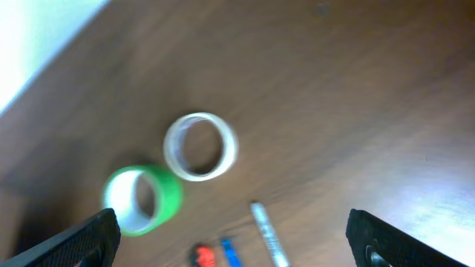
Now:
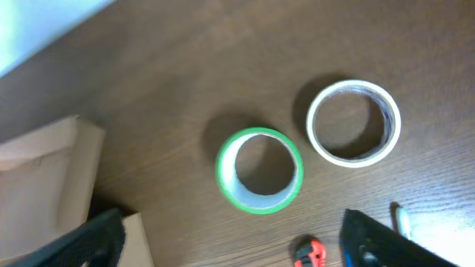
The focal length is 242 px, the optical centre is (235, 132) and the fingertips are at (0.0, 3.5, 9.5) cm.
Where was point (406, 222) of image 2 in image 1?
[262, 213]
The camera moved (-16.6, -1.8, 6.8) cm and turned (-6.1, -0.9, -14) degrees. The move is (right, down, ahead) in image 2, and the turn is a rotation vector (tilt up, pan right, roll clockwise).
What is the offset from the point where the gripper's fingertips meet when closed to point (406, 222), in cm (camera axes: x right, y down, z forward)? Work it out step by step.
In image 1: (262, 213)
Lens distortion: small
Without the rotation = (262, 213) rotated by (6.1, 0.9, 14) degrees = (248, 190)
Disparity in x = 248 − 406 = -158 px
Pixels from centre = 248 − 235 = 13 px
Depth = (focal length × move right − pixels from centre × move ahead) ÷ disparity = (242 × (-16.6) − 13 × 6.8) ÷ (-158) = (-4017.2 − 88.4) ÷ (-158) = -4105.6 ÷ (-158) = 26.0 cm
Right of the camera ≈ 18.6 cm
Down from the camera ≈ 9.8 cm
From the fingertips = (right, down, depth) − fingertips = (18.6, 9.8, 26.0) − (0.0, 3.5, 9.5) = (18.6, 6.3, 16.5) cm
Between the fingers? no
